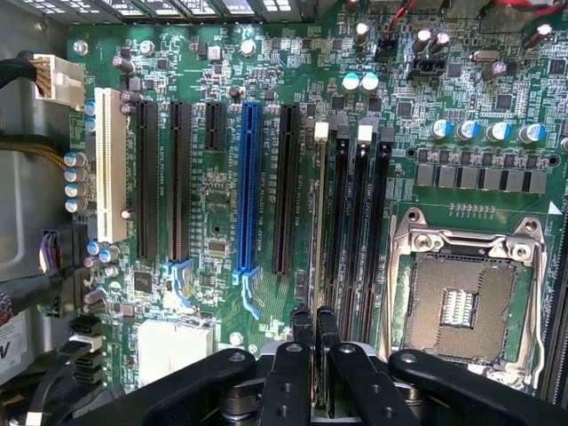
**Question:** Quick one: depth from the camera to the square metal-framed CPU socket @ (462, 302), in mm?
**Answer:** 182 millimeters.

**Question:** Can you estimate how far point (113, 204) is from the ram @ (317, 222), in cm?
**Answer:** ~11.6 centimeters

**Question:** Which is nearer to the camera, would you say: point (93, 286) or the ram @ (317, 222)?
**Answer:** The nearer one is the ram @ (317, 222).

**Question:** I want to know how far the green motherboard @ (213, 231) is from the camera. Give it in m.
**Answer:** Somewhere near 0.203 meters.

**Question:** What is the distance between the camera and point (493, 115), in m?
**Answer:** About 0.169 meters.

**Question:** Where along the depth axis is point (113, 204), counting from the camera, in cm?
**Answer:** Looks like 19.7 centimeters.

